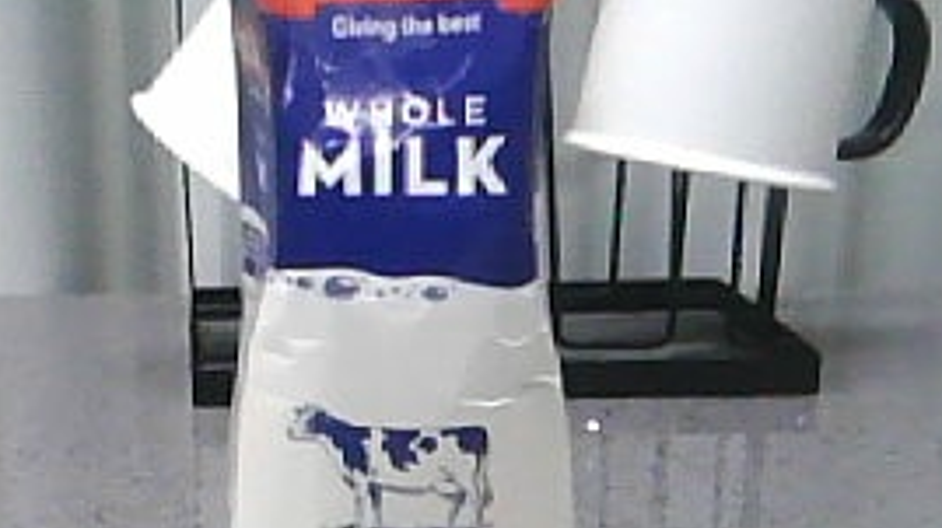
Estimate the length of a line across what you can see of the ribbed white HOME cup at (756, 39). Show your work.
True size ≈ 8.3 cm
Edges: (602, 10), (857, 58)
Size in the image = √((857 − 602)² + (58 − 10)²) = 259 px
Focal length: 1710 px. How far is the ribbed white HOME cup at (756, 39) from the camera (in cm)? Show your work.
Depth = focal length × true size / size in the image = 1710 × 8.3 / 259 = 54.8 cm
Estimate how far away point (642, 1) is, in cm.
55.9
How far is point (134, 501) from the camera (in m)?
0.519
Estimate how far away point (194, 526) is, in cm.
49.7
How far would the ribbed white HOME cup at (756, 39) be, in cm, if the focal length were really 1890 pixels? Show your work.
Depth = focal length × true size / size in the image = 1890 × 8.3 / 259 = 60.6 cm
